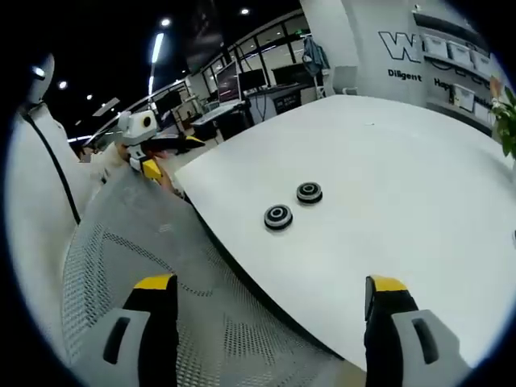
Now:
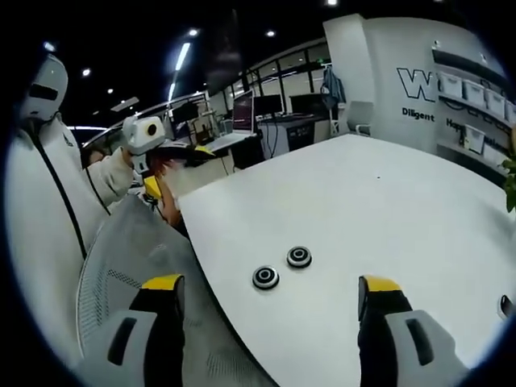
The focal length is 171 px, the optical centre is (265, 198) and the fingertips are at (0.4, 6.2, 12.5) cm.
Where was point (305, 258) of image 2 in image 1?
[315, 192]
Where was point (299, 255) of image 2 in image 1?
[309, 190]
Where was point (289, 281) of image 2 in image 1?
[302, 218]
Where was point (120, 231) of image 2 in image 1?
[117, 197]
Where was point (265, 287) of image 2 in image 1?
[278, 226]
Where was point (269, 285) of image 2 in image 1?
[282, 223]
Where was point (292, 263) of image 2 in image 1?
[302, 198]
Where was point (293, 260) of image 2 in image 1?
[304, 194]
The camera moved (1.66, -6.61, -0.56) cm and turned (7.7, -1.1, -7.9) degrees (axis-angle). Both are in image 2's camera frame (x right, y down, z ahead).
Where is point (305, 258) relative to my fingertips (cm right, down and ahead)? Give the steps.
Match in image 1: (315, 192)
Lens distortion: too large to triangulate
Depth: about 27.6 cm
Right of the camera: about 6.8 cm
Down from the camera: about 10.4 cm
Offset = (right, down, depth) - fingertips = (6.8, 10.4, 27.6) - (0.4, 6.2, 12.5) = (6.4, 4.2, 15.1) cm
Between the fingers? no
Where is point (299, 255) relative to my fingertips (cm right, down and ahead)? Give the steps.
Match in image 1: (309, 190)
Lens distortion: too large to triangulate
Depth: about 28.2 cm
Right of the camera: about 5.9 cm
Down from the camera: about 10.1 cm
Offset = (right, down, depth) - fingertips = (5.9, 10.1, 28.2) - (0.4, 6.2, 12.5) = (5.5, 3.9, 15.7) cm
Between the fingers? no
